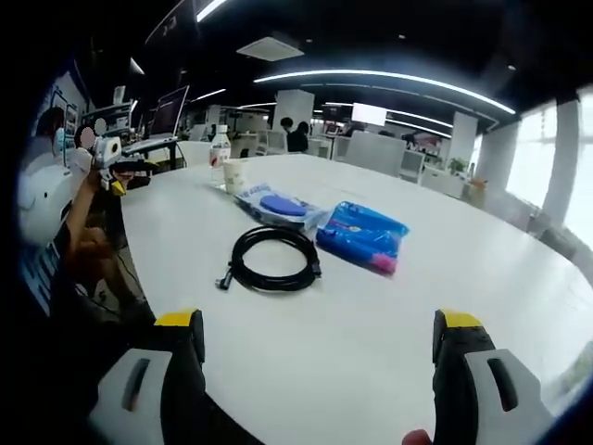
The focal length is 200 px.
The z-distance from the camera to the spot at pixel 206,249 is 261 mm.
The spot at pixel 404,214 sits 507 mm from the camera.
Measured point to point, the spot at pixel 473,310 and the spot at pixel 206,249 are 415 mm apart.
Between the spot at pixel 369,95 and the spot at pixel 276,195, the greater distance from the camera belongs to the spot at pixel 369,95.
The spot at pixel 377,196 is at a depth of 618 mm.
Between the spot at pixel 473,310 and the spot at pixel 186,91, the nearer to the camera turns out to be the spot at pixel 473,310.
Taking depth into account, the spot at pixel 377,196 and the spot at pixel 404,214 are 137 mm apart.
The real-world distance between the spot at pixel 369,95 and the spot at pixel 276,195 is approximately 5172 mm.
